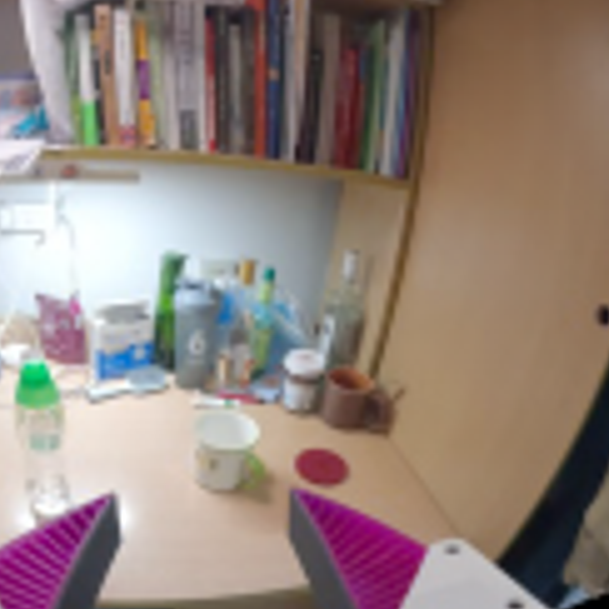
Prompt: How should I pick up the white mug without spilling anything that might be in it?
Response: Hold it by its handle and keep it upright as you lift it slowly.

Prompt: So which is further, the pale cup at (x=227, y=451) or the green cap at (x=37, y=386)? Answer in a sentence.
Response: For the pale cup at (x=227, y=451) versus the green cap at (x=37, y=386), the deeper object is the pale cup.

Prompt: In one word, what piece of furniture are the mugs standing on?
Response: Desk

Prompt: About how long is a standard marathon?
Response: About 42 kilometres

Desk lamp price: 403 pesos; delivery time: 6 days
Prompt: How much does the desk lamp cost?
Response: 403 pesos

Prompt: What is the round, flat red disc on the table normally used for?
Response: It looks like a coaster, which is normally put under a drink to protect the table.

